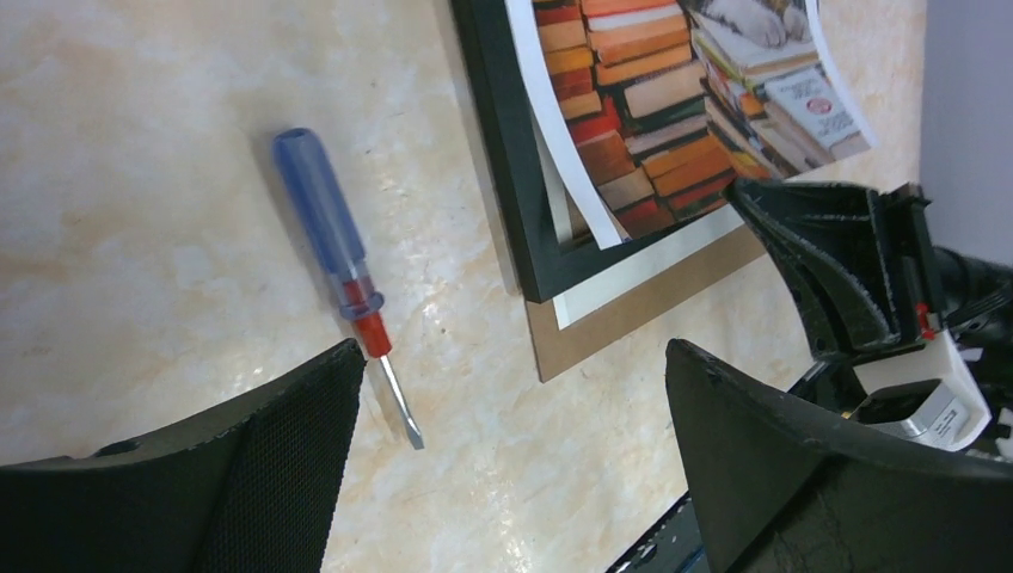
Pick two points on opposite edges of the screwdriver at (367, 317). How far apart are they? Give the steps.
Real size ≈ 15.9 cm
Endpoints: (289, 130), (422, 447)
Apparent size = sqrt((422 - 289)^2 + (447 - 130)^2) = 344 px
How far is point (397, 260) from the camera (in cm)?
25.2
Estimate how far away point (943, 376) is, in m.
0.268
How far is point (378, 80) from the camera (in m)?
0.232
